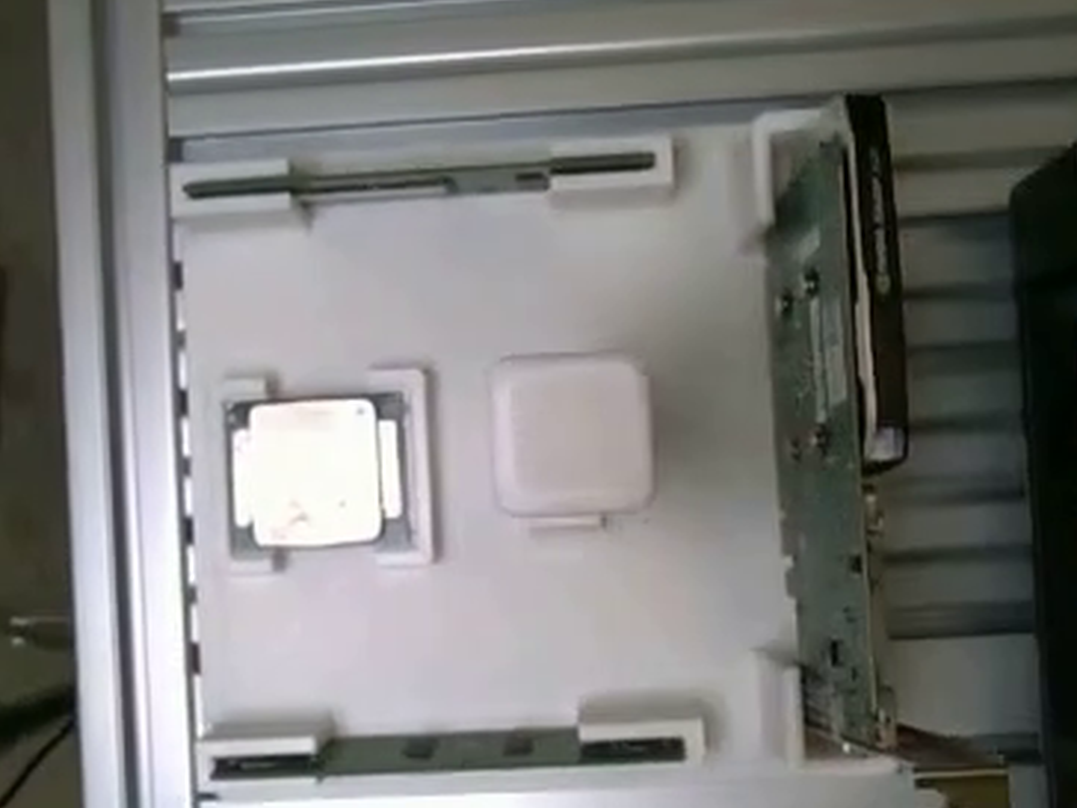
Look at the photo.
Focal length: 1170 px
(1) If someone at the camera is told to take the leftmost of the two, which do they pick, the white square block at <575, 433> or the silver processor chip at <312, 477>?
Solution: the silver processor chip
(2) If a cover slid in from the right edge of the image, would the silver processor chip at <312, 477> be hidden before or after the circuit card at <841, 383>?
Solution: after
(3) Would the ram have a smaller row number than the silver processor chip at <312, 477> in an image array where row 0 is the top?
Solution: no
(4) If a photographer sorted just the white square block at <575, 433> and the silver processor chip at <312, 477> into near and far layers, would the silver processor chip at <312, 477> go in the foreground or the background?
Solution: the background
